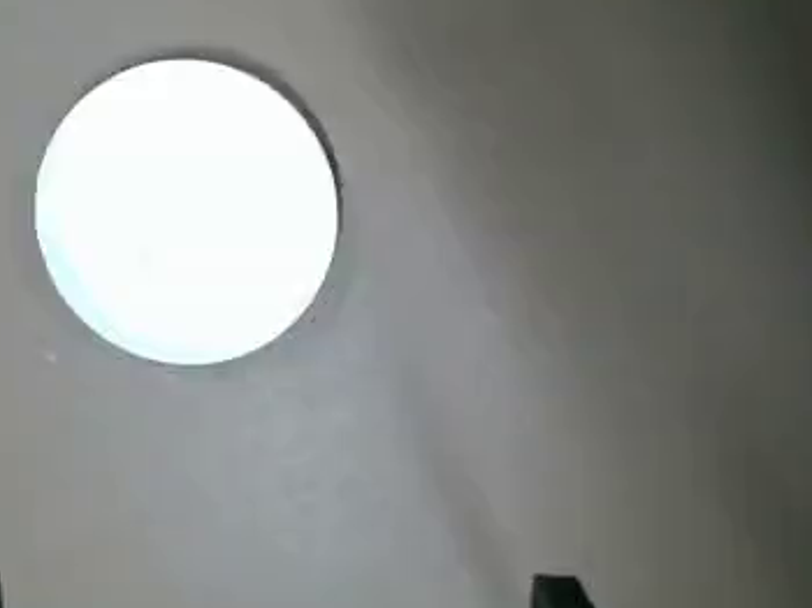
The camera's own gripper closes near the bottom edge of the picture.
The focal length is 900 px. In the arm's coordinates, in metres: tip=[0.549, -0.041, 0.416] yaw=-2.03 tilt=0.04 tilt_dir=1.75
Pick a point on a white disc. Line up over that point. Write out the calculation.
White disc: pixel (186, 210)
Going straight down, the gripper lands at: (340, 278)
Error right in the image ≈ -0.095 m
Error up in the image ≈ 0.043 m
Image right, in the arm's axes = (cos(yaw), sin(yaw)) = (cos(-2.03), sin(-2.03)) = (-0.443, -0.896)
Image up, in the arm's axes = (-sin(yaw), cos(yaw)) = (0.896, -0.443)
Move = error right × image right + error up × image up = -0.095 × (-0.443, -0.896) + 0.043 × (0.896, -0.443) = (0.081, 0.066) m
Goal = tip + move = (0.549, -0.041) + (0.081, 0.066) = (0.630, 0.025) m
Length of the move = √(0.081² + 0.066²) = 0.104 m
Lined up to begin with (within 0.02 m)? 0.104 ≥ 0.02, so no
